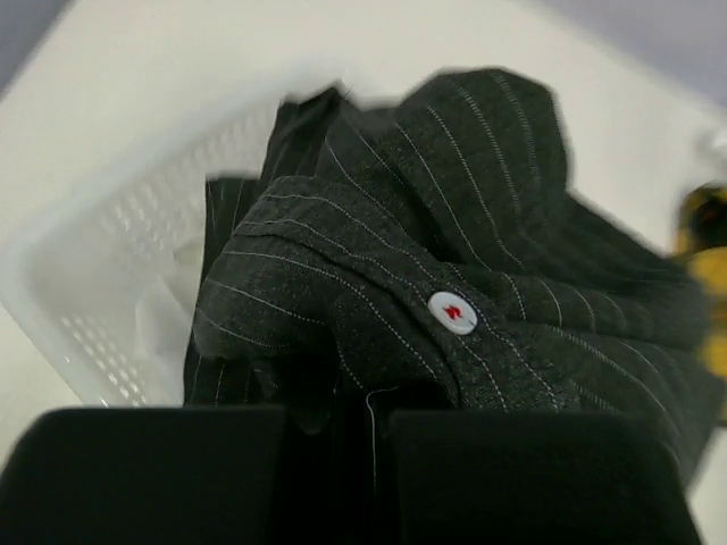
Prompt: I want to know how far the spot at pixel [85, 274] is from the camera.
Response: 329 millimetres

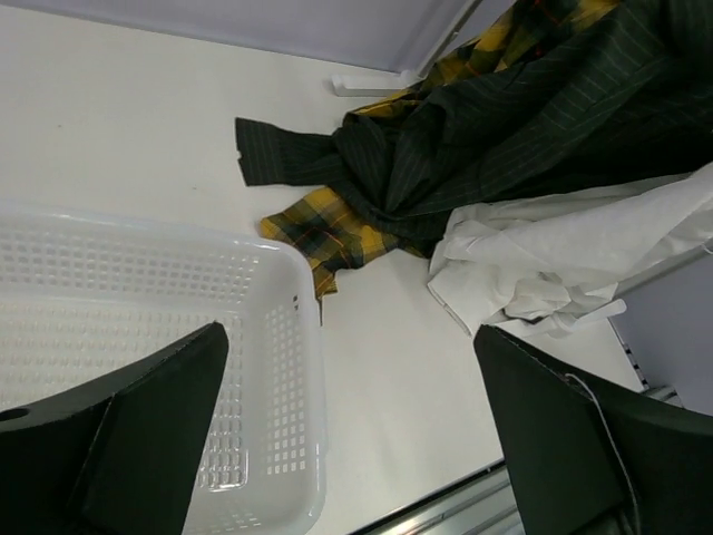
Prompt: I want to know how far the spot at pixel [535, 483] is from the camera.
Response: 102 millimetres

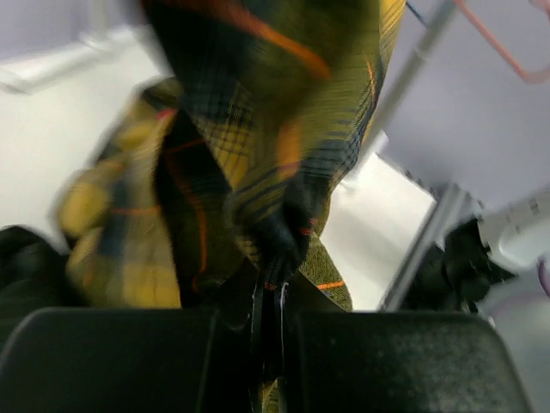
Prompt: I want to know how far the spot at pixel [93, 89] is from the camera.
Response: 567 millimetres

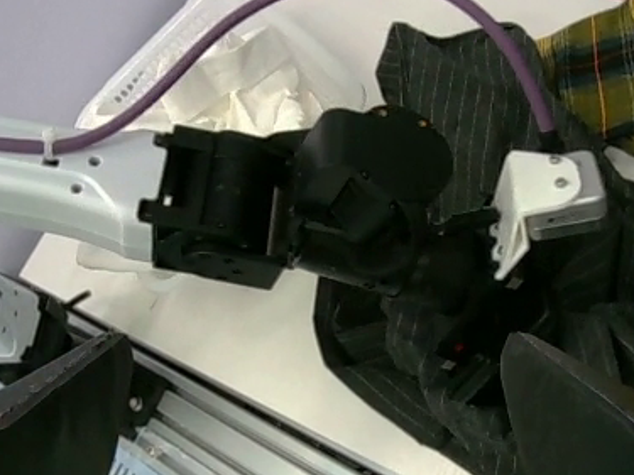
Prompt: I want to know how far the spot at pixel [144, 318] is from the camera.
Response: 736 millimetres

